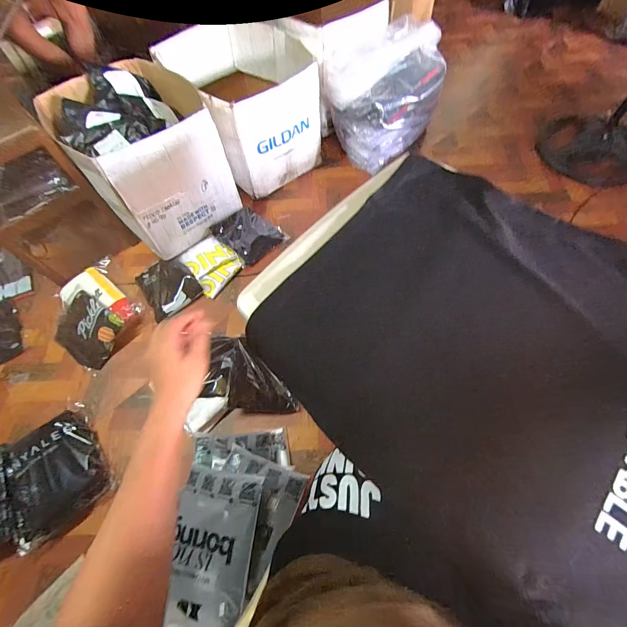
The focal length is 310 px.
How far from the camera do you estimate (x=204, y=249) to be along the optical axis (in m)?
1.319

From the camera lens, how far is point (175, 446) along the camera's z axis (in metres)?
0.359

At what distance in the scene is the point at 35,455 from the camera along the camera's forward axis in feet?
3.151

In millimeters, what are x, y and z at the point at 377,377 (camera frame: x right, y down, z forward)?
(104, 104, 512)

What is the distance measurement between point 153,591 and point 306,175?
1610 mm

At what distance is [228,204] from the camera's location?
1336mm

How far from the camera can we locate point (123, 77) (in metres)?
1.237

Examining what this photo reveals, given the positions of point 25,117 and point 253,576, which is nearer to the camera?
point 253,576

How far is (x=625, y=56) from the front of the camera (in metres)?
1.774

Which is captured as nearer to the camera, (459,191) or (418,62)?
(459,191)

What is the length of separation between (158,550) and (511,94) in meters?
2.484

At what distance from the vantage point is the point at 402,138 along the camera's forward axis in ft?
5.020

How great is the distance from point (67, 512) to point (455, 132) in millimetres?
2275

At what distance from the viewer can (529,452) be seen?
1.289 feet

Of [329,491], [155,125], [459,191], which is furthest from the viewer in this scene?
[155,125]

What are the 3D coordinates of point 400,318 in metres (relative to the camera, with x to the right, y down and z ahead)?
(0.141, 0.007, 0.506)

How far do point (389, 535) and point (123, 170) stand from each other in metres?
1.180

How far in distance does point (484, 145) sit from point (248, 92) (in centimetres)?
124.0

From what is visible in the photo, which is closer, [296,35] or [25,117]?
[25,117]

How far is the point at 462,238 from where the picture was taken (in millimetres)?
497

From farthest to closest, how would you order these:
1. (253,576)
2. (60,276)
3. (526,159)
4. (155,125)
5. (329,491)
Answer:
(526,159)
(60,276)
(155,125)
(253,576)
(329,491)

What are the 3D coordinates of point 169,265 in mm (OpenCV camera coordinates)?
(-604, -201, 1309)

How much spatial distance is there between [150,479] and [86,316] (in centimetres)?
106.9
